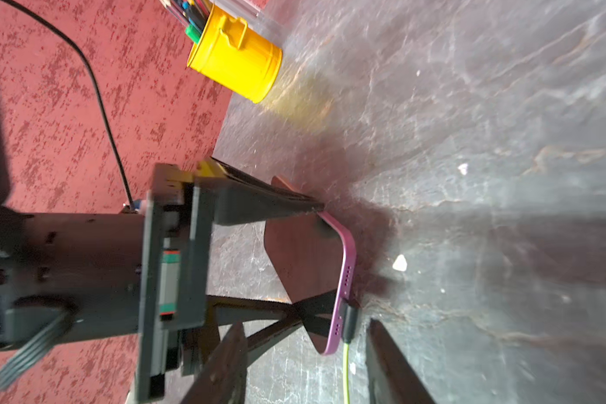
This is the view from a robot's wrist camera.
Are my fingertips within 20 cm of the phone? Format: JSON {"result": true}
